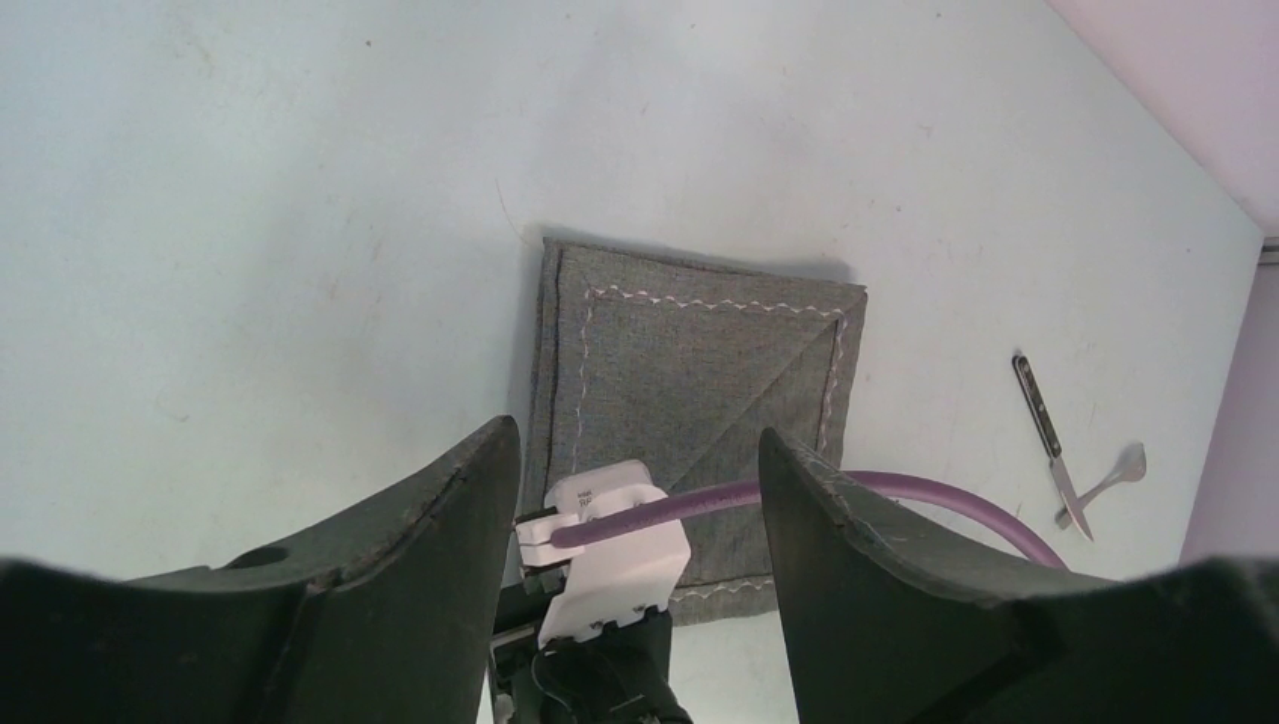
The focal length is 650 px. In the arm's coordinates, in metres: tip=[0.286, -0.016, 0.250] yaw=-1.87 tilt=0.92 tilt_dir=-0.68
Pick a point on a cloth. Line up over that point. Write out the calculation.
Cloth: pixel (694, 353)
Where the gripper would land: (449, 378)
Offset right in the image ≈ 0.157 m
Offset up in the image ≈ 0.012 m
Image right, in the arm's axes = (cos(yaw), sin(yaw)) = (cos(-1.87), sin(-1.87)) = (-0.295, -0.956)
Image up, in the arm's axes = (-sin(yaw), cos(yaw)) = (0.956, -0.295)
Move = offset right × image right + offset up × image up = 0.157 × (-0.295, -0.956) + 0.012 × (0.956, -0.295) = (-0.035, -0.154) m
New position = tip + move = (0.286, -0.016) + (-0.035, -0.154) = (0.251, -0.170) m
Distance to move = √((-0.035)² + (-0.154)²) = 0.158 m
Already lined up (within 0.02 m)? 0.158 ≥ 0.02, so no
